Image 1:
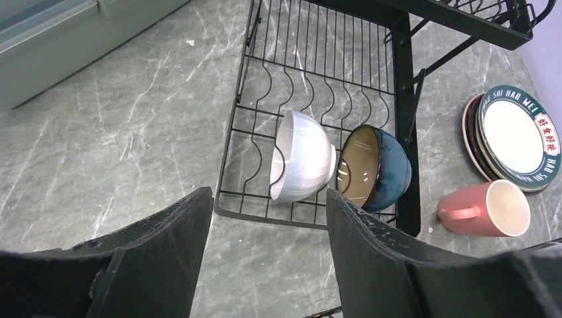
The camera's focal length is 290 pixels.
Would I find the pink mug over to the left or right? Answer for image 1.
right
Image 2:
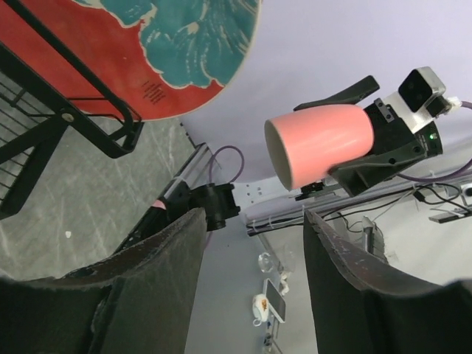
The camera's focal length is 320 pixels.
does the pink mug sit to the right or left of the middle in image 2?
right
